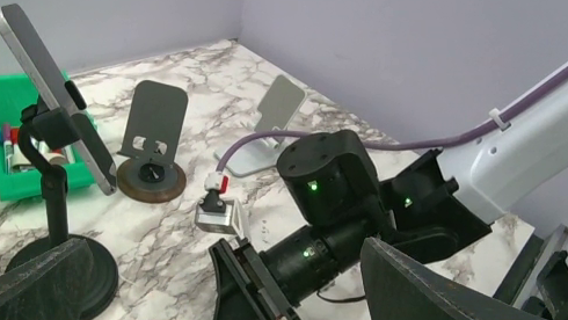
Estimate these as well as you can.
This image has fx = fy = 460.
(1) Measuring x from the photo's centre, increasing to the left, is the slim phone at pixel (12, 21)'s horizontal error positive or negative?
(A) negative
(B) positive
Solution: B
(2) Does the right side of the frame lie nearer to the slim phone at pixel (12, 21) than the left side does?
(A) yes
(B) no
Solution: B
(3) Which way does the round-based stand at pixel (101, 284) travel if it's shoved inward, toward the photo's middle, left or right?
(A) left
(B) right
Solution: B
